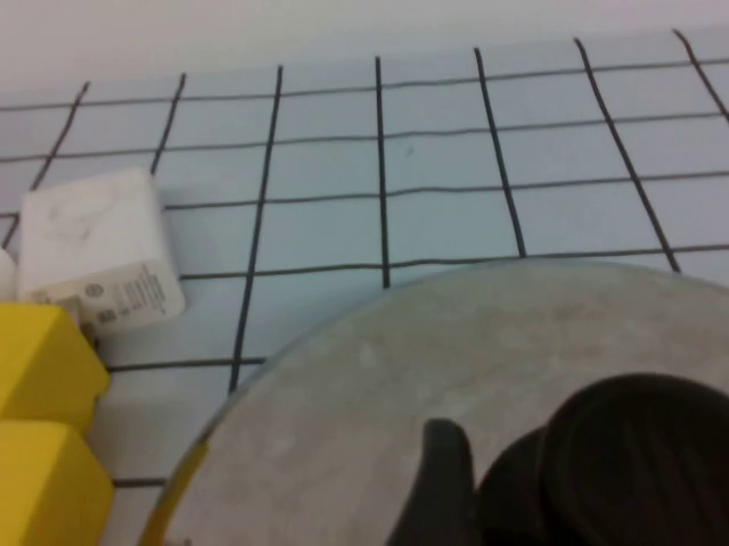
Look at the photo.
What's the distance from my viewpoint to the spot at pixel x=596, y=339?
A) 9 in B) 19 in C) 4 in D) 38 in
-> A
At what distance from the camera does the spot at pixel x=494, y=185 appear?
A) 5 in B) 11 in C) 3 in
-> B
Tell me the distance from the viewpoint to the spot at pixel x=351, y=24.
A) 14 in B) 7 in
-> A
